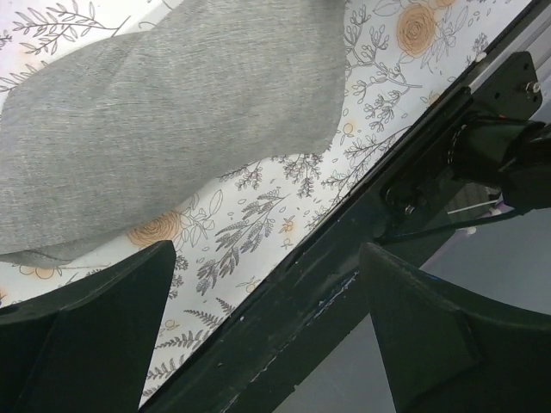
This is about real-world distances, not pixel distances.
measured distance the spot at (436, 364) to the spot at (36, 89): 9 in
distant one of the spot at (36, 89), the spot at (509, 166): The spot at (509, 166)
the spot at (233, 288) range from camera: 11 in
